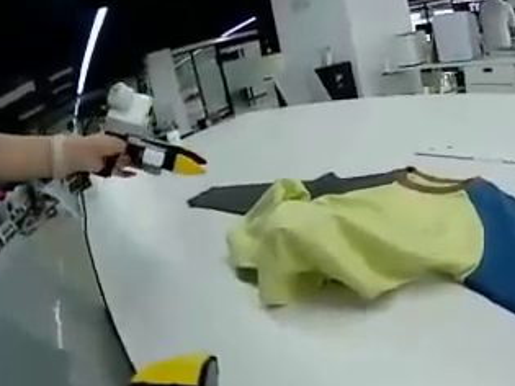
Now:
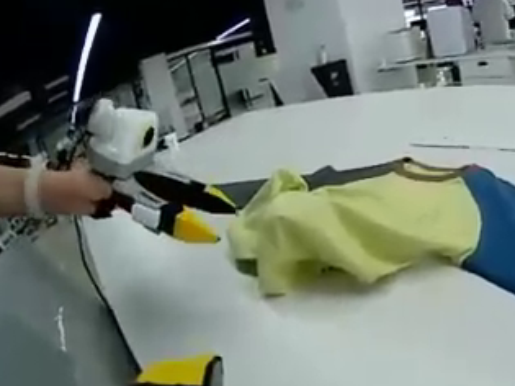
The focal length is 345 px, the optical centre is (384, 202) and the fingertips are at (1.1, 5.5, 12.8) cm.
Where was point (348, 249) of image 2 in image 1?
[350, 264]
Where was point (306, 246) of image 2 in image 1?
[307, 259]
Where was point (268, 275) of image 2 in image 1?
[269, 285]
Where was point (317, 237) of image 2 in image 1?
[319, 253]
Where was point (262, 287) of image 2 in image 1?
[262, 296]
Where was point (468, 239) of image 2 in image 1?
[471, 256]
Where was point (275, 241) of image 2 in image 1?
[276, 252]
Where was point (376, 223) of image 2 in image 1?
[379, 237]
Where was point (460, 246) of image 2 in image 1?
[462, 263]
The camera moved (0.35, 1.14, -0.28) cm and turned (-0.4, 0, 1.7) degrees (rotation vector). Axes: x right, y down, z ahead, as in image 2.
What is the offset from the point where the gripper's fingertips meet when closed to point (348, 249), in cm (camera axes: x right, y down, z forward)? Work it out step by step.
Same point in image 1: (350, 264)
Lens distortion: too large to triangulate
Depth ≈ 31.4 cm
Right of the camera = (x − centre x) × depth / focal length = (348 − 384) × 31.4 / 345 = -3.3 cm
Down from the camera = (y − centre y) × depth / focal length = (249 − 202) × 31.4 / 345 = 4.3 cm
From the fingertips = (right, down, depth) − fingertips = (-3.3, 4.3, 31.4) − (1.1, 5.5, 12.8) = (-4.4, -1.2, 18.6) cm
Between the fingers? no
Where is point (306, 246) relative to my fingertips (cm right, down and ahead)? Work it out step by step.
Same point in image 1: (307, 259)
Lens distortion: small
With the camera's turn undone = (307, 259) rotated by (0.4, 0, -1.7) degrees = (309, 259)
Disparity in y = 259 − 246 = 13 px
Pixels from centre = 259 − 202 = 57 px
Depth = (focal length × move down − pixels from centre × move ahead) / disparity = (345 × 1.14 − 57 × (-0.28)) / 13 = (393.3 − (-15.96)) / 13 = 409.26 / 13 = 31.5 cm
Right of the camera ≈ -7.3 cm
Down from the camera ≈ 4.1 cm
From the fingertips = (right, down, depth) − fingertips = (-7.3, 4.1, 31.5) − (1.1, 5.5, 12.8) = (-8.4, -1.4, 18.7) cm
Between the fingers? no
